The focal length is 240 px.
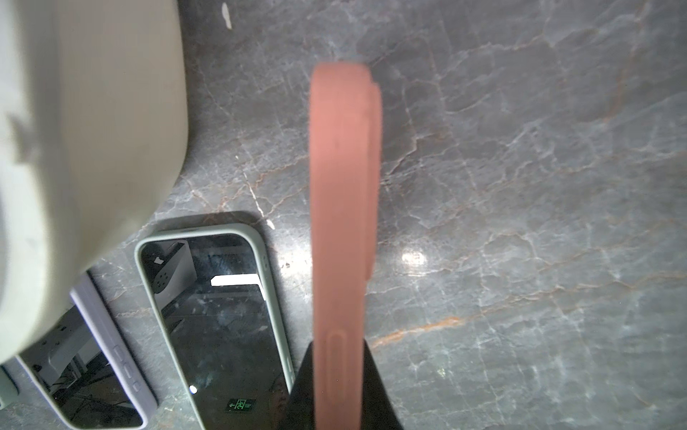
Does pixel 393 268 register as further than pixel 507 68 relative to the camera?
Yes

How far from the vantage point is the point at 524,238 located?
118 millimetres

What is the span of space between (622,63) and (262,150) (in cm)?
15.2

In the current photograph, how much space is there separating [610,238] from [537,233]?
0.032 metres

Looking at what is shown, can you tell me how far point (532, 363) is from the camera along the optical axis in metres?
0.138

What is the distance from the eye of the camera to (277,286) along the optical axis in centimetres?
14.2

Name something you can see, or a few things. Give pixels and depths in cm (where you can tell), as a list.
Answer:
- lilac-cased phone (92, 372): 16.9 cm
- grey table (521, 186): 11.1 cm
- salmon-cased phone (344, 208)
- green-cased phone (215, 316): 14.3 cm

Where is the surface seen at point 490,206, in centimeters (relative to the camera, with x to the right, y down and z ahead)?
(7.4, -0.3, 11.5)

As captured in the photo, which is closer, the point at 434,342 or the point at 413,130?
the point at 413,130

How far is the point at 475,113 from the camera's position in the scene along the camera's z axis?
0.104 m

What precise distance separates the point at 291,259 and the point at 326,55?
9.6 cm

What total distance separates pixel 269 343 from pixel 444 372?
10.8 centimetres

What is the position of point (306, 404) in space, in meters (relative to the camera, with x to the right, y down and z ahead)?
(-0.008, 0.046, 0.063)

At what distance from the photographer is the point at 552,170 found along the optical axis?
4.23 inches

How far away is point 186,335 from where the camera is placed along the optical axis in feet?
0.488

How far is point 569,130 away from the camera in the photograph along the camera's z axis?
0.102 metres

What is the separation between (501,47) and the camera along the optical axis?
96mm
